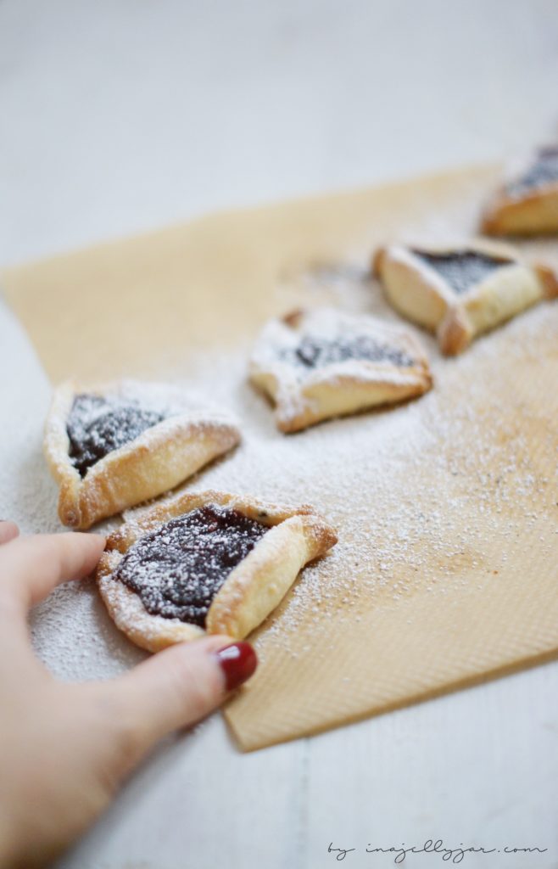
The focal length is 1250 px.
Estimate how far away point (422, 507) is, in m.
0.379
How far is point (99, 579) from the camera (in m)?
0.354
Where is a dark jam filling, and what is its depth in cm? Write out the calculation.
Position in the image: (187, 560)
Edge pixels: (139, 595), (252, 518)
Size in pixels = sqrt((252 - 139)^2 + (595 - 518)^2) = 137 px
True size ≈ 3.8 cm
Distance from the camera = focal length * true size / size in pixels = 1250 * 3.8 / 137 = 34.7 cm
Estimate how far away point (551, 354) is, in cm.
44.1
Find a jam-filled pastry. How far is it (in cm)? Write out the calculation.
Position in the image: (206, 566)
Edge pixels: (102, 595), (331, 528)
Size in pixels = sqrt((331 - 102)^2 + (595 - 528)^2) = 239 px
True size ≈ 6.7 cm
Distance from the camera = focal length * true size / size in pixels = 1250 * 6.7 / 239 = 35.0 cm
